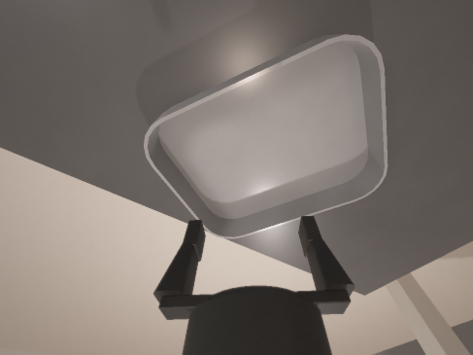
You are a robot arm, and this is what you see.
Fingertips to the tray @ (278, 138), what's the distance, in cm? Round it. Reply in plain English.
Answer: About 12 centimetres from the tray.
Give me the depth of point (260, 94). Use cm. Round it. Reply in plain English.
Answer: The camera is 20 centimetres from point (260, 94).
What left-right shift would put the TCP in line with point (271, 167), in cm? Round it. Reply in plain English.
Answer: Estimate: 3 centimetres to the right.
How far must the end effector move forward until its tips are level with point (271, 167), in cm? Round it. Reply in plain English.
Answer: About 11 centimetres, forward only.
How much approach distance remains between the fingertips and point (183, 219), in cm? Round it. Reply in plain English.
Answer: 11 centimetres in the pointing direction.
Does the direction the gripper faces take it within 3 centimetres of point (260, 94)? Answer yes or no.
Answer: No.
